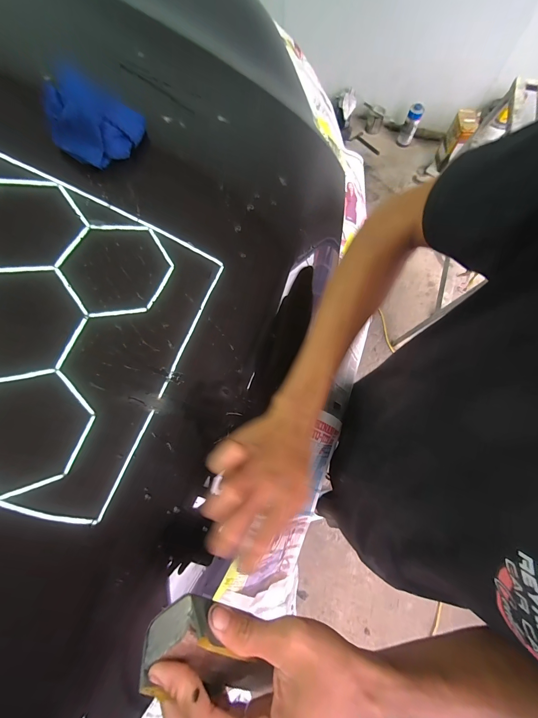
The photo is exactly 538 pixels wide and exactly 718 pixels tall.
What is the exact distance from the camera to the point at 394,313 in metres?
1.654

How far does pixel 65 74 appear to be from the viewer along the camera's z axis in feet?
1.480

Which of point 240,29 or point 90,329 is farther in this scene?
point 90,329

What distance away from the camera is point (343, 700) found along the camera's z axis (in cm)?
19.7

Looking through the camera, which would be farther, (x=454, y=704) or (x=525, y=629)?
(x=454, y=704)

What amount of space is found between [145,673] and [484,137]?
2.231 meters

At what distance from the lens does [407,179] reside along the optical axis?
75.42 inches

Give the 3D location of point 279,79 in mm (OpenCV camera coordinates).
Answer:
(18, -467, 492)

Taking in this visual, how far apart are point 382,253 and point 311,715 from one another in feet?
1.224

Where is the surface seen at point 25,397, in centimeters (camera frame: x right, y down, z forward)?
(-95.1, 15.0, 114.9)

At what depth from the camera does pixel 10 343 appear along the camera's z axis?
97.4 cm

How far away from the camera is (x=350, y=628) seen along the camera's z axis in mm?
1216

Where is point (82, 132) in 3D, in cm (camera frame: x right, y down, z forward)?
(-21.0, -25.5, 33.2)

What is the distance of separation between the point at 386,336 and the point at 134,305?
1.233m

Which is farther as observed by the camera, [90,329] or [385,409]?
[90,329]

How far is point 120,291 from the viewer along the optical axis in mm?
1160

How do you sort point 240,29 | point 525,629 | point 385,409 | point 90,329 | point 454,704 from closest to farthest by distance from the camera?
1. point 525,629
2. point 454,704
3. point 385,409
4. point 240,29
5. point 90,329

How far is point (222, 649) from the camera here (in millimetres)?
204

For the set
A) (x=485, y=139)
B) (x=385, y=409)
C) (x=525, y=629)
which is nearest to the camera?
(x=525, y=629)

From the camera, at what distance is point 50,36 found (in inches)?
16.28

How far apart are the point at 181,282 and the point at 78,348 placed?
467 mm

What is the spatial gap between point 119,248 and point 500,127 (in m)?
2.025

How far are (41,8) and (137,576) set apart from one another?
819mm
